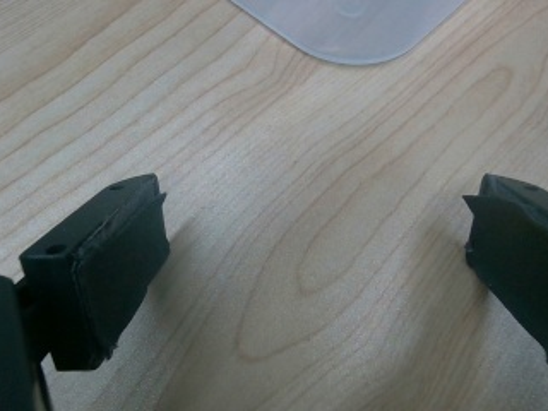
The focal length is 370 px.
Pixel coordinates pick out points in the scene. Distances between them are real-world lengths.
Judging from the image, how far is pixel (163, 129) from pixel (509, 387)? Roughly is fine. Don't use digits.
One hundred eighteen millimetres
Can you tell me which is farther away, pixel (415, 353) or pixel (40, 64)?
Pixel (40, 64)
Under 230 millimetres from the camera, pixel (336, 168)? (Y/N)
Y
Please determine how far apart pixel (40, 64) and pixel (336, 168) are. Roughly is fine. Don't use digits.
One hundred seven millimetres
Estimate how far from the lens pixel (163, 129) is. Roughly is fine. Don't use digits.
One hundred eighteen millimetres
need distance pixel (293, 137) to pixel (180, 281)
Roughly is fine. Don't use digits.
Fifty-four millimetres
